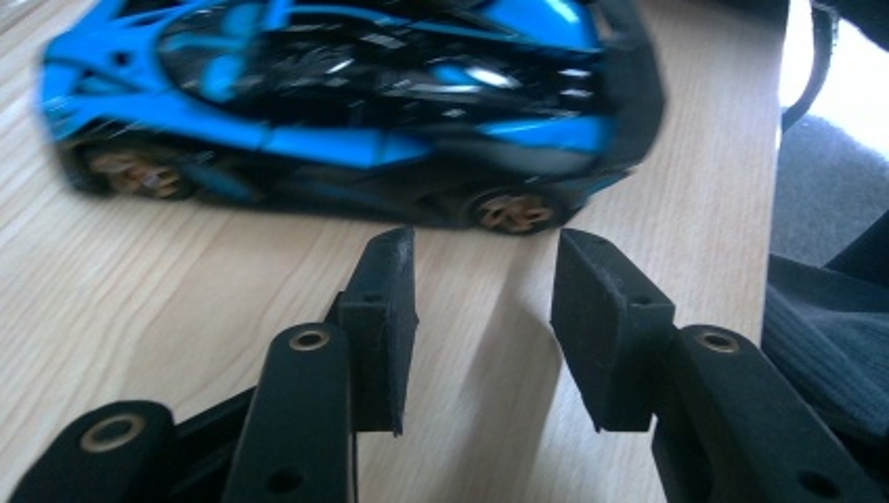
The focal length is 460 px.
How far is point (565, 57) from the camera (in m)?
0.098
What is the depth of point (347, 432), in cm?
5.2
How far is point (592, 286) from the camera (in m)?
0.079
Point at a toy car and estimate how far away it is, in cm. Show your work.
Pixel: (432, 112)
Edge pixels: (47, 117), (659, 117)
Span in the image = 659 − 47 = 612 px
Actual span ≈ 14.1 cm
Depth = focal length × actual span ÷ span in the image = 460 × 14.1 ÷ 612 = 10.6 cm
